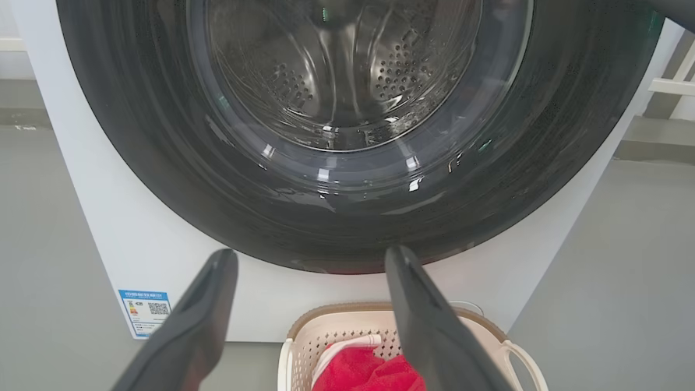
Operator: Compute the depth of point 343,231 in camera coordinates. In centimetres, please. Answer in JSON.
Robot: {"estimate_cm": 41.6}
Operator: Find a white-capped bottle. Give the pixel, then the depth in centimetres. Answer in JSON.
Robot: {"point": null, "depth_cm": null}
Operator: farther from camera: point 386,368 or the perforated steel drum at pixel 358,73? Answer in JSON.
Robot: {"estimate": "point 386,368"}
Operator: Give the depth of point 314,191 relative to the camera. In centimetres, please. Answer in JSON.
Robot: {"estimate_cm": 42.0}
